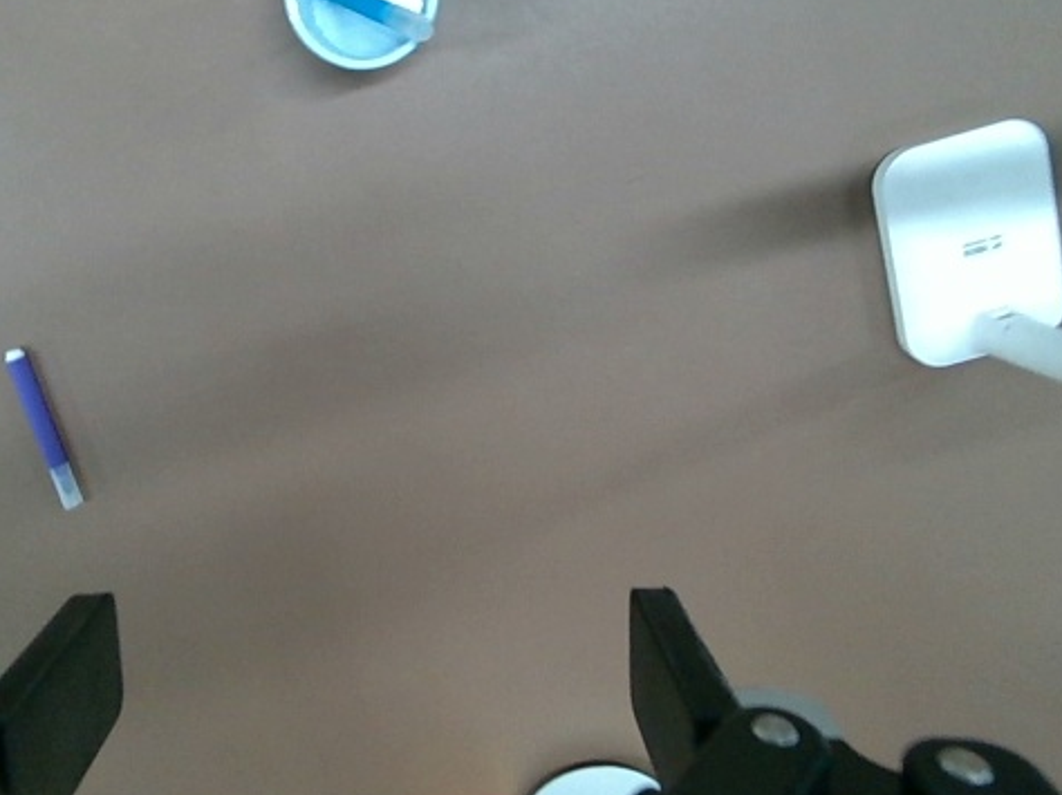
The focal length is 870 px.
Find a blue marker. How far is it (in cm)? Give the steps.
Location: (32, 397)
Opposite edges: (14, 351), (75, 507)
Size in the image = √((75 − 14)² + (507 − 351)²) = 168 px
Actual size ≈ 13.3 cm
Depth = focal length × actual size / size in the image = 870 × 13.3 / 168 = 68.9 cm
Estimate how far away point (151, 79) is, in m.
0.613
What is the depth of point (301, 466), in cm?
68.2
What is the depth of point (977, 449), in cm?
68.2
